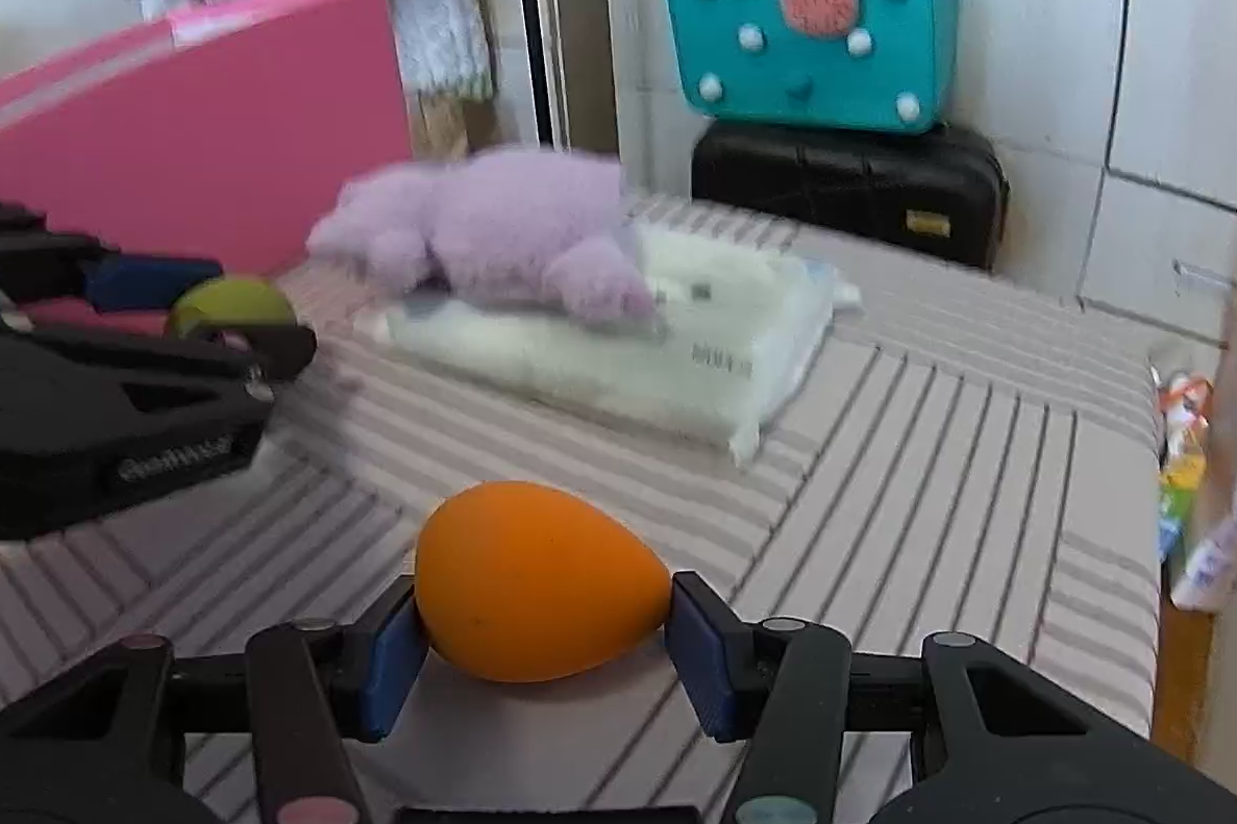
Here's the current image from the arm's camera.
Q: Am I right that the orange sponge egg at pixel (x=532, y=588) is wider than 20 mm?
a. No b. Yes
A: b
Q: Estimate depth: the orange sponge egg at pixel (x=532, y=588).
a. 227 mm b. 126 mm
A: b
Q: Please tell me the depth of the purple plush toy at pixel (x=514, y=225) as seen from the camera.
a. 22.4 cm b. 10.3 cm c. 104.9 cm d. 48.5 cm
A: a
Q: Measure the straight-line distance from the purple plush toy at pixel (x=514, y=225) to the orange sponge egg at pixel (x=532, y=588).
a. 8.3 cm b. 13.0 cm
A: b
